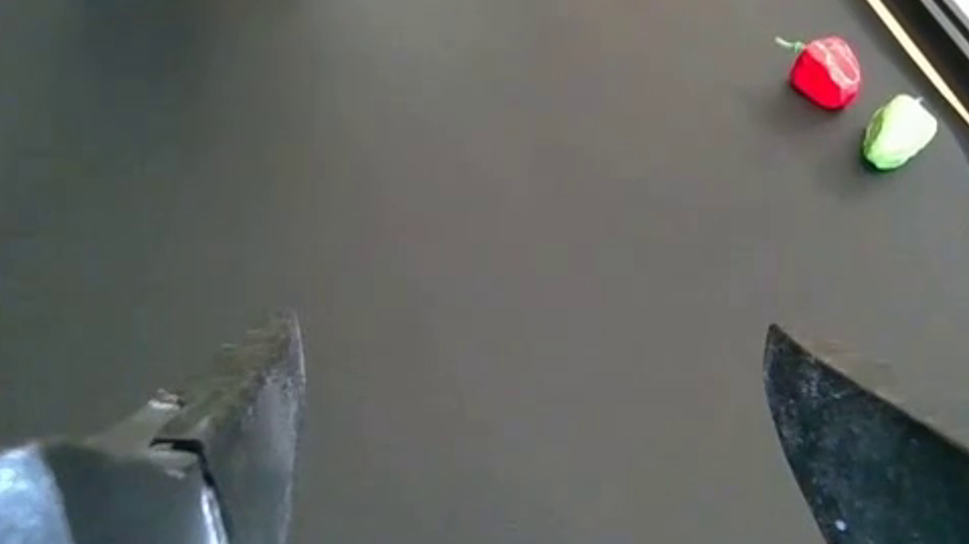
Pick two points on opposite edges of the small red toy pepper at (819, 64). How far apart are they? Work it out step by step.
True size ≈ 3.5 cm
Opposite edges: (818, 39), (821, 106)
Apparent size = √((821 - 818)² + (106 - 39)²) = 67 px
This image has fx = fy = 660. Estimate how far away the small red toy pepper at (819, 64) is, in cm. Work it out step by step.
Distance from the camera = focal length · true size / apparent size = 660 · 3.5 / 67 = 34.5 cm
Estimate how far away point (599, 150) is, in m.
0.335
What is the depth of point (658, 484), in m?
0.259
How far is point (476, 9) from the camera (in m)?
0.381
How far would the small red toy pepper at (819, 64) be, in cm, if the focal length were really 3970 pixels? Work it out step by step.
Distance from the camera = focal length · true size / apparent size = 3970 · 3.5 / 67 = 207.4 cm
